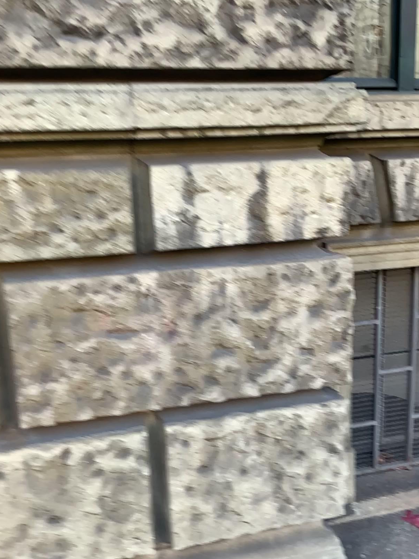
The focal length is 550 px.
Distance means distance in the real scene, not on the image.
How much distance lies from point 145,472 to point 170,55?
1274 mm

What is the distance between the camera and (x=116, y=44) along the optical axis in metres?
1.53

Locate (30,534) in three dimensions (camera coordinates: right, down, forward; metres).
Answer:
(-0.56, 0.80, 1.73)

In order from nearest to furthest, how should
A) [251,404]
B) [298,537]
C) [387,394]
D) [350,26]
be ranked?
1. [350,26]
2. [251,404]
3. [298,537]
4. [387,394]

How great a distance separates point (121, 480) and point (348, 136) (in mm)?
1429

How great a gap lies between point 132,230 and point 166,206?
127 mm

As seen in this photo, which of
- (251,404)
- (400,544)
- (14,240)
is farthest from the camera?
(400,544)

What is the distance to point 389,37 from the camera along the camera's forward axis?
7.85ft

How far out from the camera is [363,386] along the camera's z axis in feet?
8.28

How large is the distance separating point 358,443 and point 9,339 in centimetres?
170

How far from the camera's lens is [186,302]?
5.60 ft

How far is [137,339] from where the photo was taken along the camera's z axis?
1.69 m

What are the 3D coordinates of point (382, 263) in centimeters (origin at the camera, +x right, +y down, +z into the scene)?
(71, -6, 228)

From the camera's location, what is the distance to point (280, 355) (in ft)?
5.96

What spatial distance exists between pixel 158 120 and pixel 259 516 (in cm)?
135

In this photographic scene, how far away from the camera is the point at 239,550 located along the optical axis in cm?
195

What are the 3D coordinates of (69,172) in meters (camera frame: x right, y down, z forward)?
(-0.39, -0.30, 1.56)

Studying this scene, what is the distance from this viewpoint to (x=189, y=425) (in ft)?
5.88

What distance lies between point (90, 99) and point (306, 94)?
2.08ft

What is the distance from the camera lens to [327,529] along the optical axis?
85.8 inches

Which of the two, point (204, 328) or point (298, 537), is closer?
point (204, 328)

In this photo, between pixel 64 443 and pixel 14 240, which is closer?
pixel 14 240

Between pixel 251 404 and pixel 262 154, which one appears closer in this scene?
pixel 262 154
